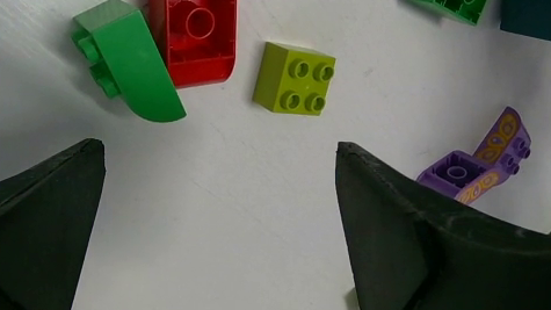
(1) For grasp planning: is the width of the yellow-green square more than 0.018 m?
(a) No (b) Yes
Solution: (b) Yes
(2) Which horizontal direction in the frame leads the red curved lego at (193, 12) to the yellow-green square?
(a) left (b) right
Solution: (b) right
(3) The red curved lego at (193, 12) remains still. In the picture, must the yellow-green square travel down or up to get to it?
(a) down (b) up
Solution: (b) up
